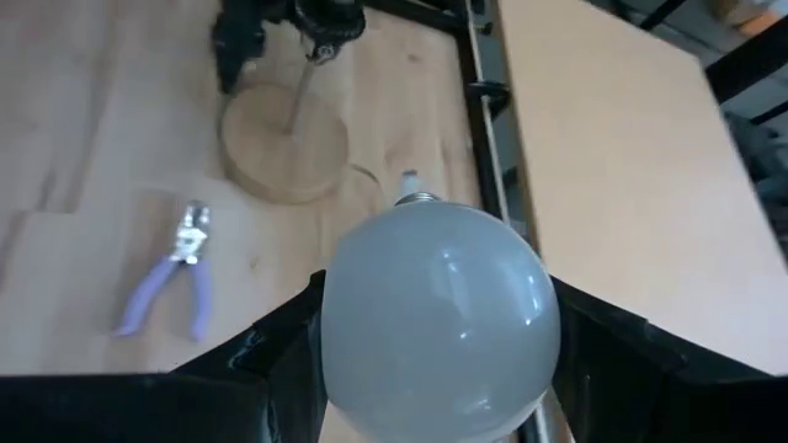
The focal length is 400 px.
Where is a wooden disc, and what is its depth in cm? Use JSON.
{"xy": [286, 166], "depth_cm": 42.2}
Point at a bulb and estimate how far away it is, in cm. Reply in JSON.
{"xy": [441, 334], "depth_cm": 7.9}
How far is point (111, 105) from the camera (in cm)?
40.3
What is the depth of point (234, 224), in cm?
41.0
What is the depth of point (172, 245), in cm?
37.7
